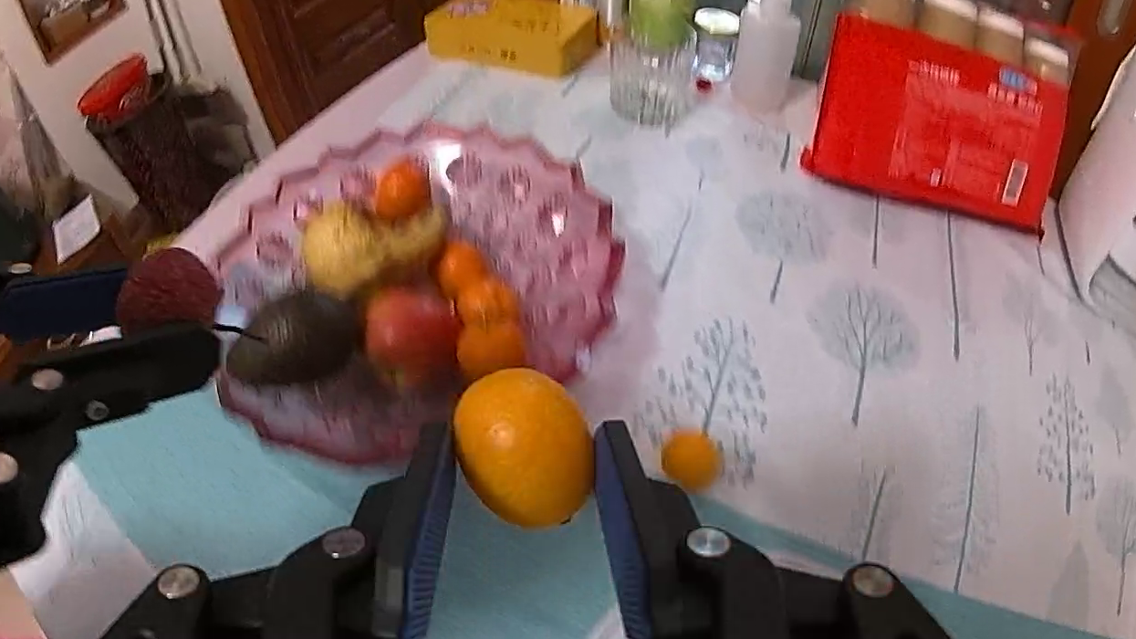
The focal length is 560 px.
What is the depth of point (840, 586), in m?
0.066
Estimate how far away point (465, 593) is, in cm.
27.9
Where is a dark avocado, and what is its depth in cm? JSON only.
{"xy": [305, 336], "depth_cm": 28.9}
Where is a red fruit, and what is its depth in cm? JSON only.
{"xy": [411, 331], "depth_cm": 31.4}
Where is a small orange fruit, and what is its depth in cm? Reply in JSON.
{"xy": [483, 302], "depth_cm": 34.4}
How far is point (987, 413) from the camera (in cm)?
31.0
